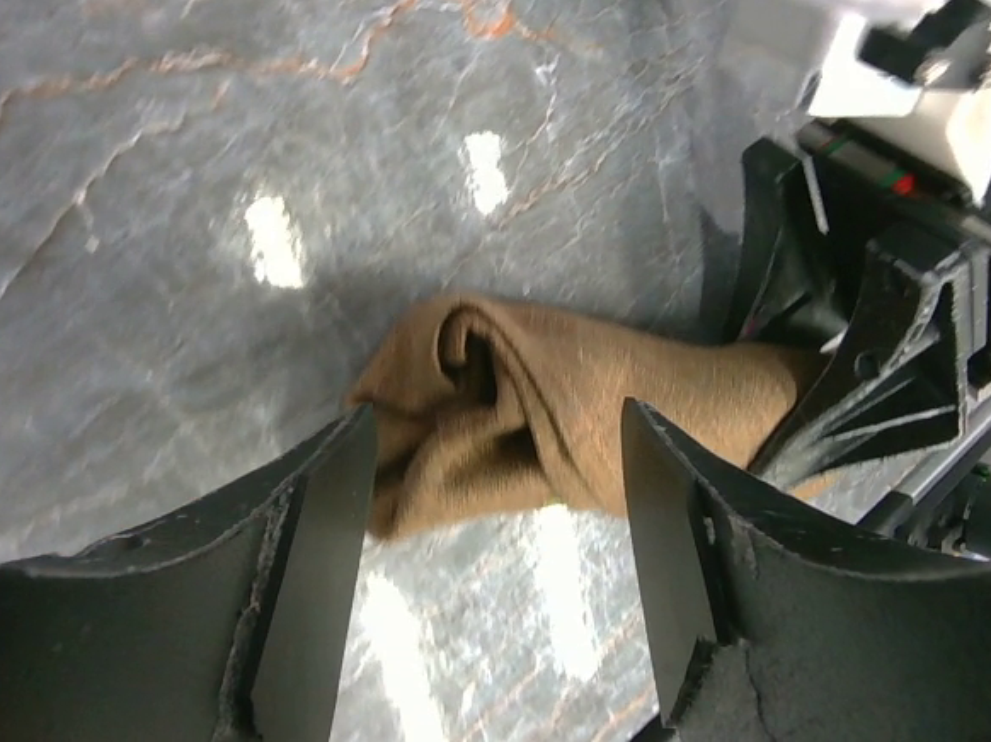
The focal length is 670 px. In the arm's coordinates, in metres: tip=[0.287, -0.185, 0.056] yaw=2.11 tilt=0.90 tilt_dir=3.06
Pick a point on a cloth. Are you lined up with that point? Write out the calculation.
Cloth: pixel (498, 397)
Where the gripper would land if lowered straight down: (418, 385)
Gap right in the picture ≈ 0.019 m
Gap up in the picture ≈ -0.004 m
Picture right, in the arm's axes = (cos(yaw), sin(yaw)) = (cos(2.11), sin(2.11)) = (-0.513, 0.858)
Picture up, in the arm's axes = (-sin(yaw), cos(yaw)) = (-0.858, -0.513)
Move = gap right · picture right + gap up · picture up = 0.019 · (-0.513, 0.858) + (-0.004) · (-0.858, -0.513) = (-0.006, 0.018) m
Target = tip + move = (0.287, -0.185) + (-0.006, 0.018) = (0.281, -0.167) m
Length of the move = √((-0.006)² + 0.018²) = 0.019 m
Lined up (within 0.02 m)? 0.019 < 0.02, so yes
